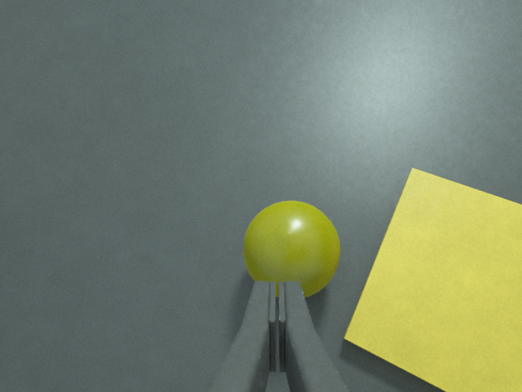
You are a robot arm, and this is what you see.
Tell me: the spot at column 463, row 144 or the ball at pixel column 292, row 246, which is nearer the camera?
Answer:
ball at pixel column 292, row 246
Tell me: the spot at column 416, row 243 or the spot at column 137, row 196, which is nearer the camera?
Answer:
spot at column 416, row 243
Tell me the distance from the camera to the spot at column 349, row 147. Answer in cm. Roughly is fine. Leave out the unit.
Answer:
22
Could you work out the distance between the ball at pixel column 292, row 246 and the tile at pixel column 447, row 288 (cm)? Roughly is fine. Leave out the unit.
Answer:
9
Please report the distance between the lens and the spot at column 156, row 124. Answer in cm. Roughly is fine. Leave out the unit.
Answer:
26
